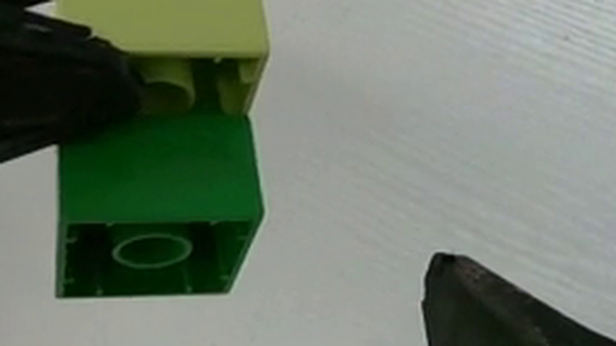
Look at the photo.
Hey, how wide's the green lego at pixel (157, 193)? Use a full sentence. The physical width of the green lego at pixel (157, 193) comes out to 1.2 in.
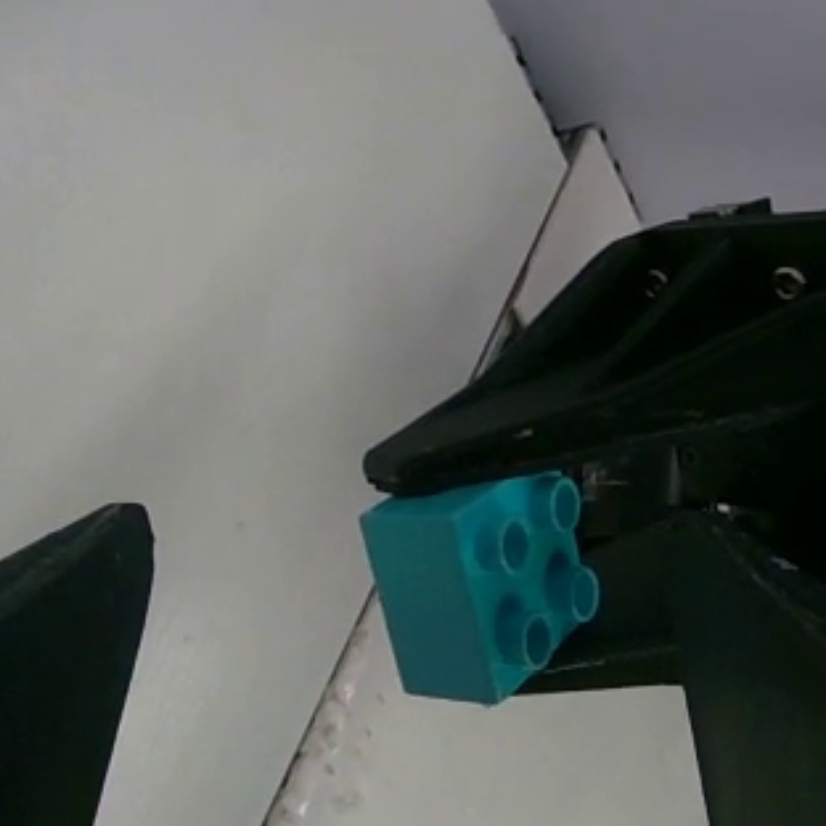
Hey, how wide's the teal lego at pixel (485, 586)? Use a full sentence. The physical width of the teal lego at pixel (485, 586) comes out to 1.4 in.
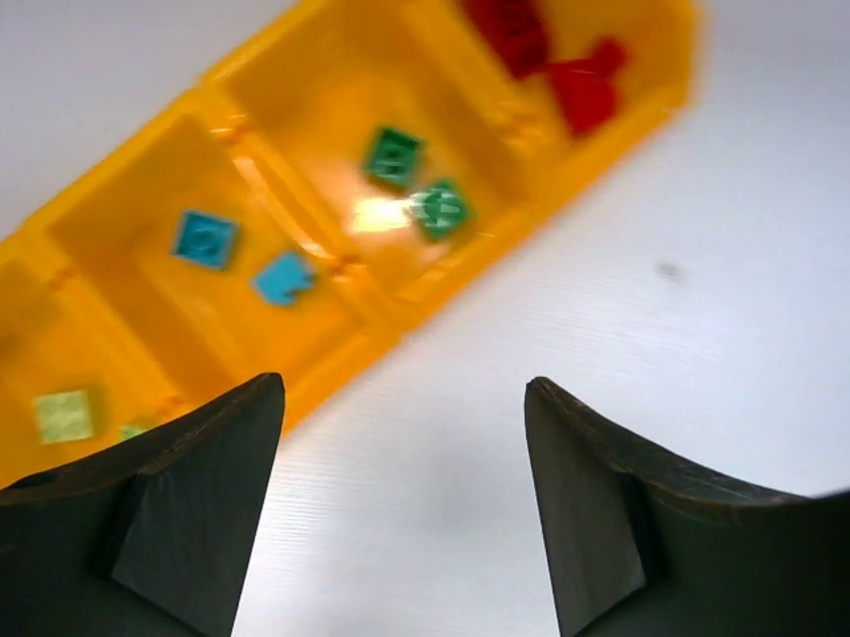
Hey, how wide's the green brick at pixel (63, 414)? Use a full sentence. The physical width of the green brick at pixel (63, 414) comes out to 1.3 in.
